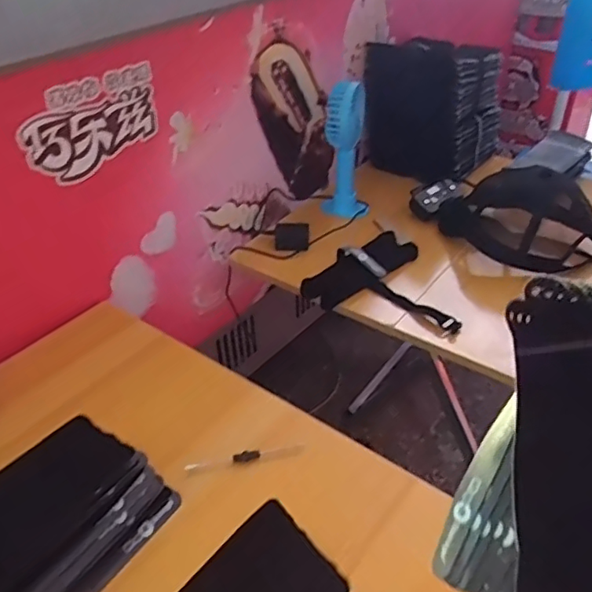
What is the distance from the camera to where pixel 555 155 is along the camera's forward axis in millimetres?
1155

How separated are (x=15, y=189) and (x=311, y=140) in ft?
1.74

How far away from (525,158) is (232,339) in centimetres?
72.1

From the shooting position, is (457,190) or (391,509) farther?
(457,190)

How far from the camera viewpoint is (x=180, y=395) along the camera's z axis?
64.5cm

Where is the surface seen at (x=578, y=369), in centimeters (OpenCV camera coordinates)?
(17.5, 4.5, 36.0)

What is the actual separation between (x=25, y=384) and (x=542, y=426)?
0.55m

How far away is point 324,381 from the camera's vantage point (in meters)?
1.49

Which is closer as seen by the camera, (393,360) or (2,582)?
(2,582)

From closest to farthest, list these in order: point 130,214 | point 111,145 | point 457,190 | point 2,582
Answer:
point 2,582
point 111,145
point 130,214
point 457,190

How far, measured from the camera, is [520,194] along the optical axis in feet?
3.21

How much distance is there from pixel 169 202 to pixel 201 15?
0.826 feet

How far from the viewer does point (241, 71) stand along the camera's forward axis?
84.7cm

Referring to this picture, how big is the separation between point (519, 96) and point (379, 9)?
0.83 meters

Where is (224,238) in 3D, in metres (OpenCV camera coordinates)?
(-0.118, -0.095, 0.958)

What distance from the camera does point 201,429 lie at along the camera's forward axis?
60.7 cm

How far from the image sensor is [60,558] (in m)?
0.47

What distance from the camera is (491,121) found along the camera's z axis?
1.14m

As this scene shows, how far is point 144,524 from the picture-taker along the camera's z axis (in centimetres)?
51.7

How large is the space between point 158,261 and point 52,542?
18.56 inches

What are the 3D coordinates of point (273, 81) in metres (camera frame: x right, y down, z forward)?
(-0.035, -0.334, 0.903)

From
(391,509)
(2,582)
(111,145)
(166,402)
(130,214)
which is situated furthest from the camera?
(130,214)
